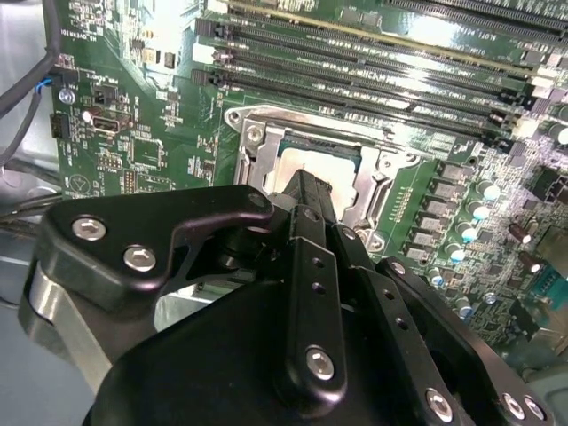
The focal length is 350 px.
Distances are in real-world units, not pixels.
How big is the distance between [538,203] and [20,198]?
0.322 meters

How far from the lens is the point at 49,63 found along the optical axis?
157mm

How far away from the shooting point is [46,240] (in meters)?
0.067

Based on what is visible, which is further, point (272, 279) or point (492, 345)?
point (492, 345)

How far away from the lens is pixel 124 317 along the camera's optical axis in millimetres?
70

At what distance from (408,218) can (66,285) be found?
17.7cm

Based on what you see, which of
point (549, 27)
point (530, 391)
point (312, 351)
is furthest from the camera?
point (549, 27)

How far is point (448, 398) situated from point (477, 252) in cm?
16.6

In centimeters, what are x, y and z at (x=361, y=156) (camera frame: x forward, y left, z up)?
(18.2, -4.1, 2.8)

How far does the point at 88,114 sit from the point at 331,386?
175mm

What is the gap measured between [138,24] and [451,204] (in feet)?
0.612

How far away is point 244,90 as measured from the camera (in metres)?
0.175

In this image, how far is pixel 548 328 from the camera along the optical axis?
0.203 m

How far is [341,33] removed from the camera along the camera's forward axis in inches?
6.30

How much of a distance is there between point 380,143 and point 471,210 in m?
0.065

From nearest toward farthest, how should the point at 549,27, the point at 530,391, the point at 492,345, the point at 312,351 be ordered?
the point at 312,351
the point at 530,391
the point at 549,27
the point at 492,345

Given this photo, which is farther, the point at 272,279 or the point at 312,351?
the point at 272,279

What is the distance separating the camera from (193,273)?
103 millimetres

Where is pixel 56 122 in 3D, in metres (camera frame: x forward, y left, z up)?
(0.187, 0.121, 0.047)

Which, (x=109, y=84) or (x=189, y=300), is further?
(x=189, y=300)

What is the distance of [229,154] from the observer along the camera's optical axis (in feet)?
0.631

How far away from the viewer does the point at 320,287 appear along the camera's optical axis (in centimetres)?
8.6

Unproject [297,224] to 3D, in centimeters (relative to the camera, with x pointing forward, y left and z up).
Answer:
(11.4, -0.5, -0.4)
